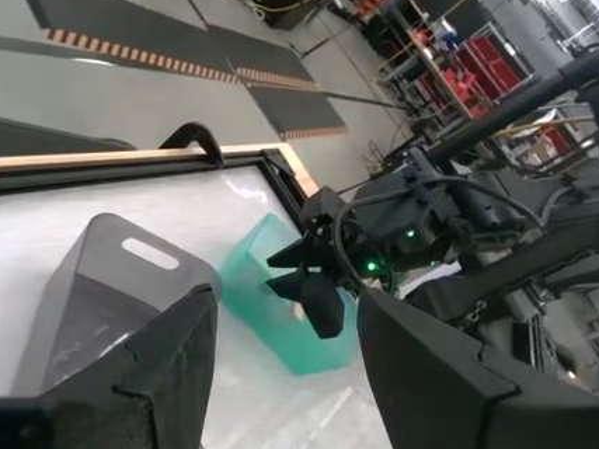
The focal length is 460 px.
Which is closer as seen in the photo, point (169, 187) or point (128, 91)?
point (169, 187)

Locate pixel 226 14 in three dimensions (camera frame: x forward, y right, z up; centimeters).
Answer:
(349.7, -57.5, 163.9)

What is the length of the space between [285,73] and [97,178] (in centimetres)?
352.0

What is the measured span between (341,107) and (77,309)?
431.5 centimetres

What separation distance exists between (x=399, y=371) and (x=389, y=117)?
5.793 m

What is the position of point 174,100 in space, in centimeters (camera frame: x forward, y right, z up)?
(230.7, -65.3, 64.7)

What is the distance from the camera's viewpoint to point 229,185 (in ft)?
2.213

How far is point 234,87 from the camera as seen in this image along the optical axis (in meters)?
2.926

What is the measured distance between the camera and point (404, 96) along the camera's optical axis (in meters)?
5.814

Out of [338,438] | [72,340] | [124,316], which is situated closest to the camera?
[72,340]

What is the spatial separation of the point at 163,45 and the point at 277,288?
94.60 inches

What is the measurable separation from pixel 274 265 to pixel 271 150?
1.020ft

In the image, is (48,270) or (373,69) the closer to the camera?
(48,270)

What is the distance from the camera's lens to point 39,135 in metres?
0.898

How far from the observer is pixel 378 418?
64.8 centimetres

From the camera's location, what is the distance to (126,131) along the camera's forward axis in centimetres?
188.9

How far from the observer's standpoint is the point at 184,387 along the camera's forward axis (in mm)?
71

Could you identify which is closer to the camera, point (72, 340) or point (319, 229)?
point (72, 340)

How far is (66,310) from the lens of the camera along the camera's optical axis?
0.368 metres

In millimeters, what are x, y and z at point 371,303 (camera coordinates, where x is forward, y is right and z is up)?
(100, 15, -17)

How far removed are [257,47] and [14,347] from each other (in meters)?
3.633

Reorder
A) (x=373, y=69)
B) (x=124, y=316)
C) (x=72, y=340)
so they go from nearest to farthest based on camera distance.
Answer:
(x=72, y=340) → (x=124, y=316) → (x=373, y=69)

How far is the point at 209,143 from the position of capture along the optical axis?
0.639m
